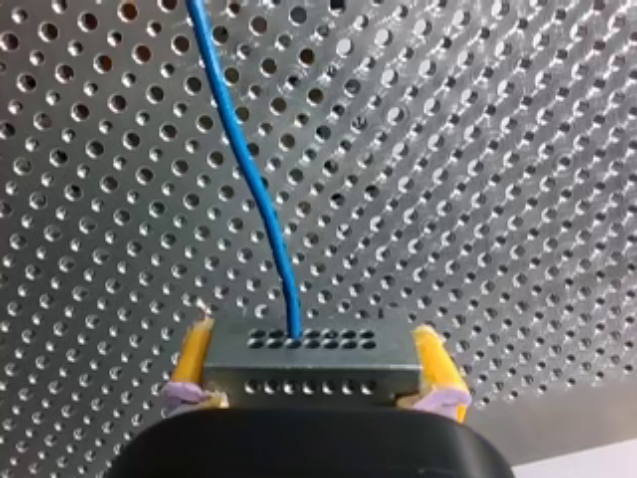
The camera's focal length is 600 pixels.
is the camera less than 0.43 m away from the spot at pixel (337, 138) yes
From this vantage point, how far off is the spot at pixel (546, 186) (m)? 0.35 m
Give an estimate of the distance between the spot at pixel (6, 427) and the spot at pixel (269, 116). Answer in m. 0.26 m
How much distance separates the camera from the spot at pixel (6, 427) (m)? 0.38 m
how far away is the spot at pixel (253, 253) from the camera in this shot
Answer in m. 0.35 m
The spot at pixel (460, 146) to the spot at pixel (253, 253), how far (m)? 0.13 m
